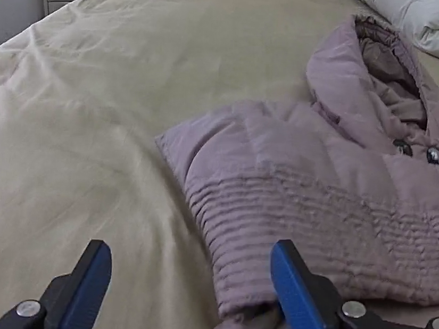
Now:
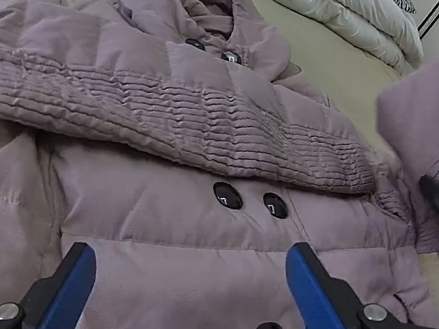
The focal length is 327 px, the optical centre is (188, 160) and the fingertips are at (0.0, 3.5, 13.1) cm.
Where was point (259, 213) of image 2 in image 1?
out of view
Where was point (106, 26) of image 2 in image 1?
[328, 144]
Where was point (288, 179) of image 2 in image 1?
out of view
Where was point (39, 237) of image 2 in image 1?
out of view
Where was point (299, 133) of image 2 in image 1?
out of view
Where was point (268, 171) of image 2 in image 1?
out of view
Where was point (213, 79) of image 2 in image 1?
[433, 195]
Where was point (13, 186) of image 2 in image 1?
out of view
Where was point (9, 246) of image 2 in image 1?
out of view
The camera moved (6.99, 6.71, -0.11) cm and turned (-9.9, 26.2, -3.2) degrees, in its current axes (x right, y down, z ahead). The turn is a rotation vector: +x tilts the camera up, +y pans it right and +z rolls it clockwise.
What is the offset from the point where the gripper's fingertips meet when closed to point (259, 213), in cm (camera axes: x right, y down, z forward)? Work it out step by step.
In image 1: out of view, so can't triangulate
Depth ≈ 24.1 cm
Right of the camera ≈ 5.4 cm
Down from the camera ≈ 4.0 cm
Offset = (right, down, depth) − fingertips = (5.4, 4.0, 24.1) − (0.0, 3.5, 13.1) = (5.4, 0.5, 11.0) cm
Would the fingertips close on that exact spot? no
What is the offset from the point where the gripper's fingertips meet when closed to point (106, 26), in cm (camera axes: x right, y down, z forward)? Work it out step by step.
In image 1: (328, 144)
Lens distortion: too large to triangulate
Depth ≈ 26.5 cm
Right of the camera ≈ -7.3 cm
Down from the camera ≈ -11.7 cm
Offset = (right, down, depth) − fingertips = (-7.3, -11.7, 26.5) − (0.0, 3.5, 13.1) = (-7.3, -15.2, 13.4) cm
Would the fingertips close on that exact spot? no
